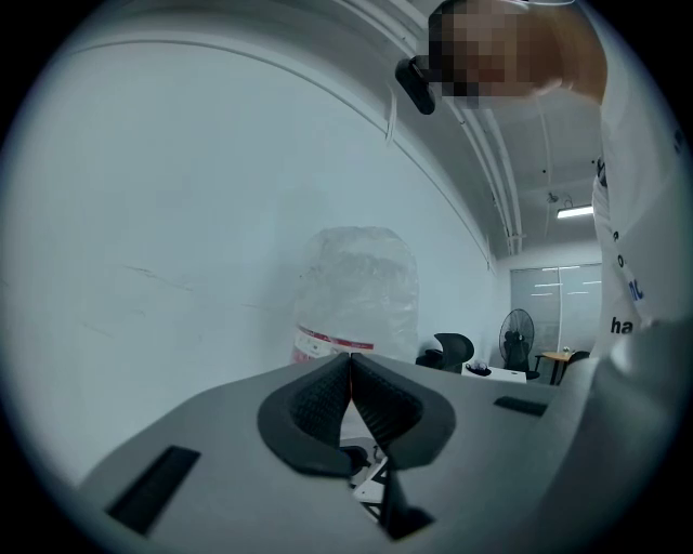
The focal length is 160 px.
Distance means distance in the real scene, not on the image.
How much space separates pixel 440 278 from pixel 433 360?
470mm

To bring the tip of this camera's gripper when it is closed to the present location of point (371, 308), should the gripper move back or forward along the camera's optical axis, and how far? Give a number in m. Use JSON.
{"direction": "forward", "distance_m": 0.112}

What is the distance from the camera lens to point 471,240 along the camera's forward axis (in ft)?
4.85

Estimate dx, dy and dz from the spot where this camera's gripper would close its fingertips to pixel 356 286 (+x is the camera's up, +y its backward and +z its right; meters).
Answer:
(0.037, -0.112, 0.005)

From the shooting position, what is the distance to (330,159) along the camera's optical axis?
19.12 inches

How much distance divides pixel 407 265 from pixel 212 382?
461mm

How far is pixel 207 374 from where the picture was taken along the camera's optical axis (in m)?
0.25

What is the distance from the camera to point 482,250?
71.80 inches

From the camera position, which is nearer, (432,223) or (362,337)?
(362,337)

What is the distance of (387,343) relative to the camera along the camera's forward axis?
0.22m

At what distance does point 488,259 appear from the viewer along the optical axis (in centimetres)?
216.4

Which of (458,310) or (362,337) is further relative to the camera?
(458,310)

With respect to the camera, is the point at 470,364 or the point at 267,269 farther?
the point at 470,364

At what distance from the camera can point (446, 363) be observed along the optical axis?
0.59m

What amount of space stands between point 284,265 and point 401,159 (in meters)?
0.85

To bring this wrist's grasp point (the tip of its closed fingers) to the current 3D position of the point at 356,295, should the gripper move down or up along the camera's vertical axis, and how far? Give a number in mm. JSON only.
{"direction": "up", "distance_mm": 24}

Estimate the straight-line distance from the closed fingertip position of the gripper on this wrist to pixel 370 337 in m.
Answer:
0.12

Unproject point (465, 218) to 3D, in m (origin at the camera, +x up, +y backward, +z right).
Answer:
(0.574, -1.402, 1.193)

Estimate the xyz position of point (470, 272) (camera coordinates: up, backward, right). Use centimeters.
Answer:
(2.1, -134.4, 117.2)

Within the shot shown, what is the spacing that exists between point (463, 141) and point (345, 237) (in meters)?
1.91

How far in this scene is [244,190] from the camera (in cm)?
32.7

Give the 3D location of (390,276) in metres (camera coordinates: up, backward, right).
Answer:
(-0.003, -0.237, 0.063)

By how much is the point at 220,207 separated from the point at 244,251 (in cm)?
11.8

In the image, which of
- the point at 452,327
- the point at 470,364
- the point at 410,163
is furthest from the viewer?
the point at 470,364

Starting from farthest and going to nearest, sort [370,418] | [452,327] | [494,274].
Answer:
[494,274] > [452,327] > [370,418]

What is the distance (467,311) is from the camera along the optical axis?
1240 mm

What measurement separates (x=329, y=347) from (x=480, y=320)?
215.9 centimetres
